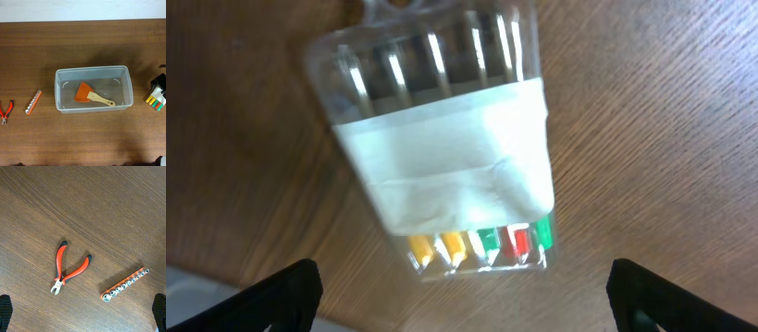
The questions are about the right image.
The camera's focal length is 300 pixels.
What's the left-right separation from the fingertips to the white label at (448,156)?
0.4 cm to the left
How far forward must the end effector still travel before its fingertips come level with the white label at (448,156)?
2.3 cm
